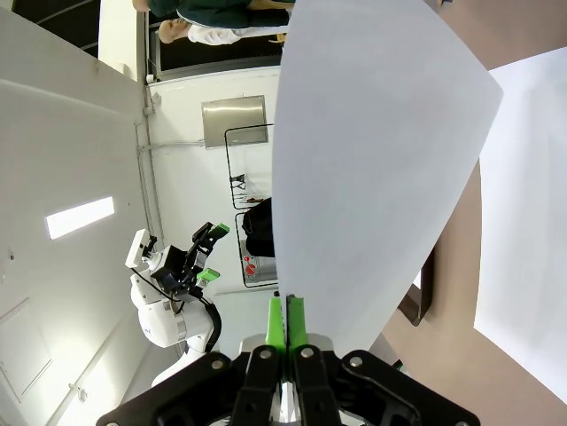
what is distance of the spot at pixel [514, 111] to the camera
Maybe 0.23 m.
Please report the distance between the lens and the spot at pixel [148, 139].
3.93 m or so.
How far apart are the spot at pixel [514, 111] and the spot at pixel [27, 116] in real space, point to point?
That's roughly 2.63 m.
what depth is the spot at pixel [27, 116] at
I'd say 1.68 m.
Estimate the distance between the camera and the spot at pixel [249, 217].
Approximately 4.13 m.
